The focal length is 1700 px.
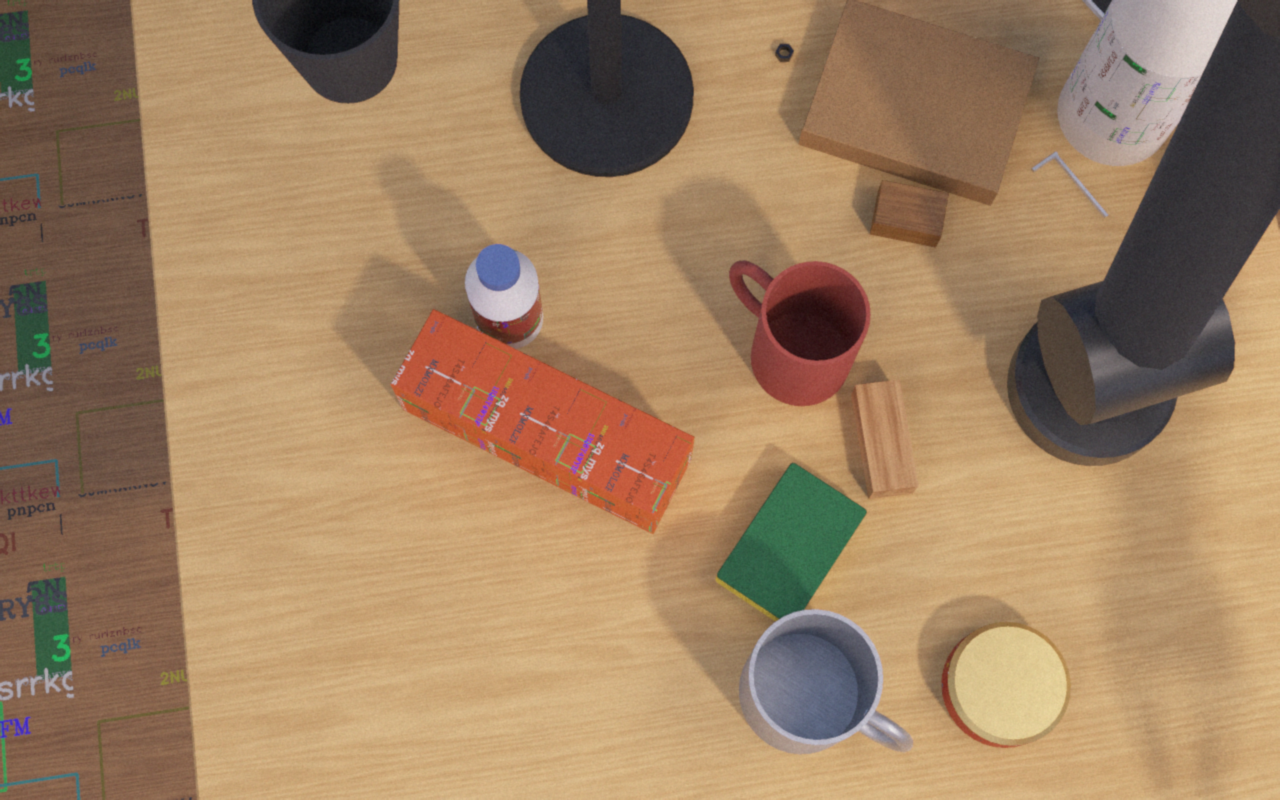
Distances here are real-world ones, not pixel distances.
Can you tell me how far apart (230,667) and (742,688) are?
14.30 inches

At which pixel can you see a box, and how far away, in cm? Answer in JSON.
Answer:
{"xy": [543, 421], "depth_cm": 118.2}

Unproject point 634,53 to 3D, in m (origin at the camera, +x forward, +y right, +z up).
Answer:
(1.319, -0.004, 0.268)

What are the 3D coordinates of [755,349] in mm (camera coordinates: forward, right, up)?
(1229, 83, 36)

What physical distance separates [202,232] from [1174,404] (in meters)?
0.732

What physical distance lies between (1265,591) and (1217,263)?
35.9 cm

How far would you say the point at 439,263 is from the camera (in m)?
1.289

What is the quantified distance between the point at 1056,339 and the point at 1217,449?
0.196 m

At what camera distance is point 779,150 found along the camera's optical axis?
131.4cm

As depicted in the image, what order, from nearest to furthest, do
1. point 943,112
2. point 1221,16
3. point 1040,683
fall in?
point 1221,16, point 1040,683, point 943,112

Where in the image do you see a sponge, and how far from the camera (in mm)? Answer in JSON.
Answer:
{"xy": [790, 544], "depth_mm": 1209}

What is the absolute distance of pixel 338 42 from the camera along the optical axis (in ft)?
3.440

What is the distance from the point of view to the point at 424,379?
118.9cm

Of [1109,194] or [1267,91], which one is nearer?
[1267,91]

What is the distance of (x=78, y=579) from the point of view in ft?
6.692

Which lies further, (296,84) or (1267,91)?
(296,84)

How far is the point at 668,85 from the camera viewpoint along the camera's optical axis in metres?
1.313

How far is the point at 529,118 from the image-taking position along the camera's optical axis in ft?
4.281

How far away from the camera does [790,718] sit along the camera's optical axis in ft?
3.933
